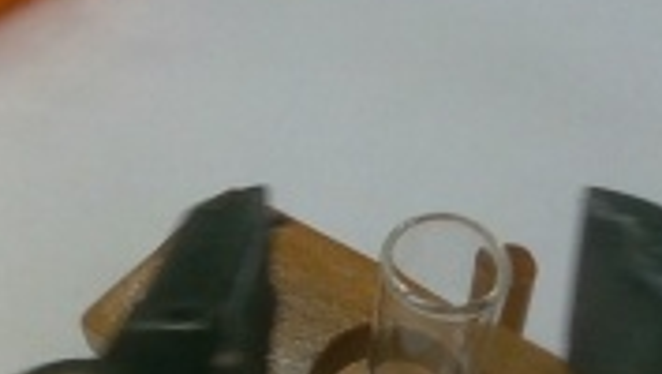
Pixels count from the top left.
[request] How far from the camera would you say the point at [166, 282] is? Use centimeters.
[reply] 8.2 cm.
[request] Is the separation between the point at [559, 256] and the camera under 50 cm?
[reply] Yep.
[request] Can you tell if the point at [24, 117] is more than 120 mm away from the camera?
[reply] Yep.
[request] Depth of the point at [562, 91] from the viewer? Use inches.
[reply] Looks like 11.4 in.
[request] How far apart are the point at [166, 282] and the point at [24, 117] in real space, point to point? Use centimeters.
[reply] Just about 23.4 cm.
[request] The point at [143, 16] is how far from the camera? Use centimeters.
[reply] Depth: 33.7 cm.
